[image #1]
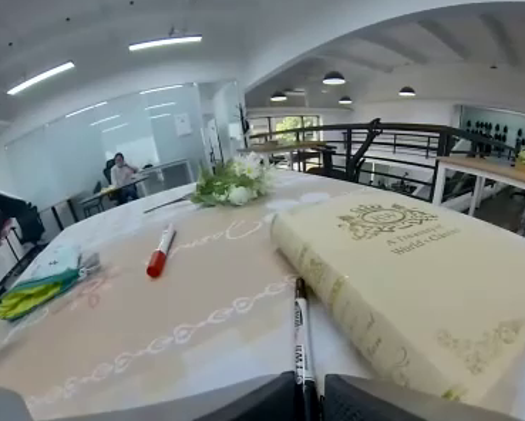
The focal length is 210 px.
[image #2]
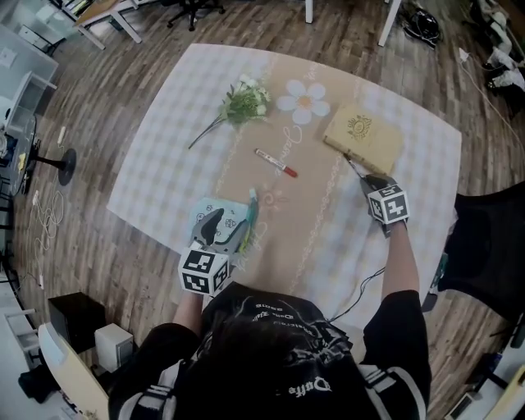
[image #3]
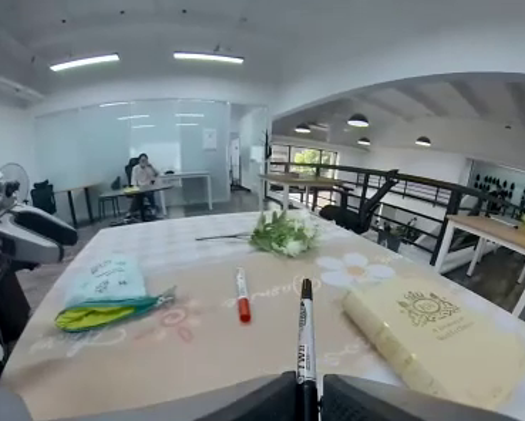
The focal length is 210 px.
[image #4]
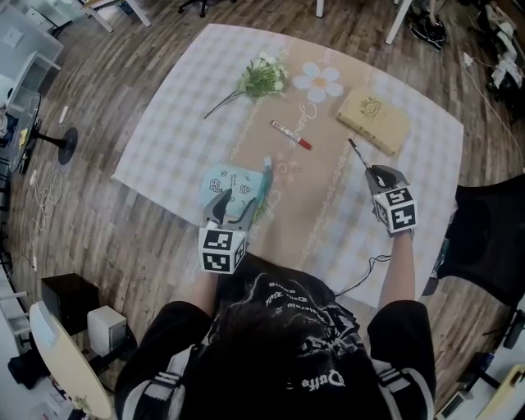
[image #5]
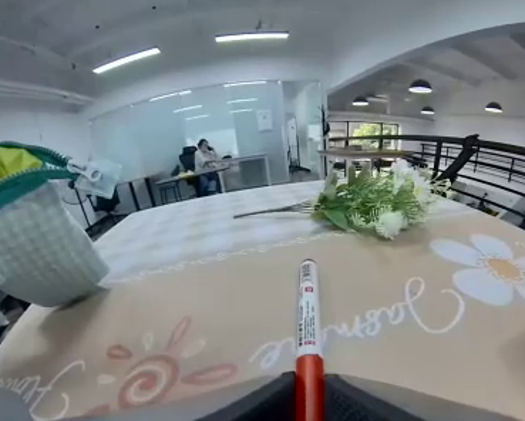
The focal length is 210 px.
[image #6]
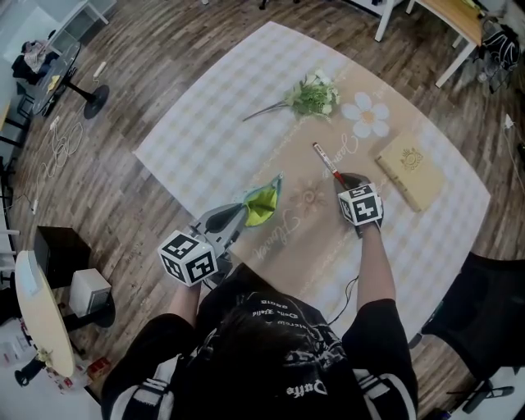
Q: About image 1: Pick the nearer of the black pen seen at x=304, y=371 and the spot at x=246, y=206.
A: the black pen seen at x=304, y=371
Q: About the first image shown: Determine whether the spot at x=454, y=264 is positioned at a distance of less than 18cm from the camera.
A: yes
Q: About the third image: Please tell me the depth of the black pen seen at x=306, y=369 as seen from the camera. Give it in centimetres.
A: 9.7cm
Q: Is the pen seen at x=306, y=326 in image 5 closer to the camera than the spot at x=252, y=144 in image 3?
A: yes
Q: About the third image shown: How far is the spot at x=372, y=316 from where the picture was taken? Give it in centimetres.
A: 21.4cm
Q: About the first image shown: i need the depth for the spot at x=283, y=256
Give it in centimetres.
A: 23.1cm
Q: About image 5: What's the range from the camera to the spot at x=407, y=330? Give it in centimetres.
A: 11.0cm
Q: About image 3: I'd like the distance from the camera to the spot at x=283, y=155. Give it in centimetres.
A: 591.2cm
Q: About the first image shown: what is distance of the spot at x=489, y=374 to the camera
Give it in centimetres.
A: 3.7cm
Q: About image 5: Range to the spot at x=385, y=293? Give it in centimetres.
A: 15.1cm
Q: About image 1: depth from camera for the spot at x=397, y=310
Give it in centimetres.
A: 8.4cm
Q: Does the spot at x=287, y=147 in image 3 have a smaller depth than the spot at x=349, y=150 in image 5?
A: no
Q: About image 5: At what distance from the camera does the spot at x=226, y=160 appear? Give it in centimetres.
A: 471.8cm
